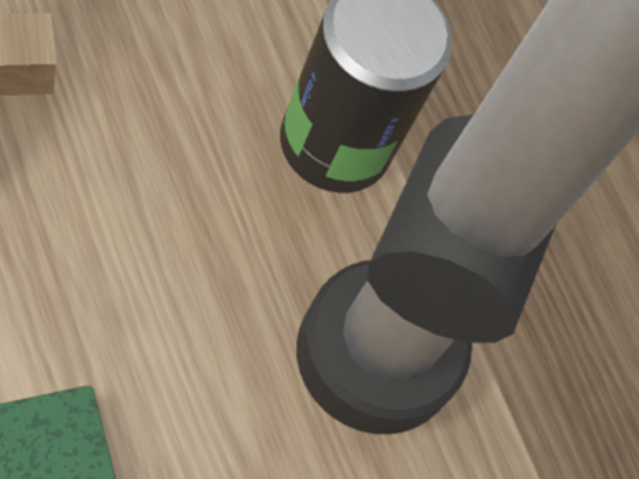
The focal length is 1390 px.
From the camera, how far is point 492,302 in centimetres?
57.0
Note to self: check how much farther point 624,414 is from the camera than point 396,382. (in centimetres)
74.4
Tell me the distance from the viewpoint to the can @ 363,83. (in centimetres)
67.8
Report the depth value at the block @ 22,53. (in centimetres)
74.0
Is it the case that point 404,285 is closer to the camera than point 138,206? Answer yes or no.
Yes
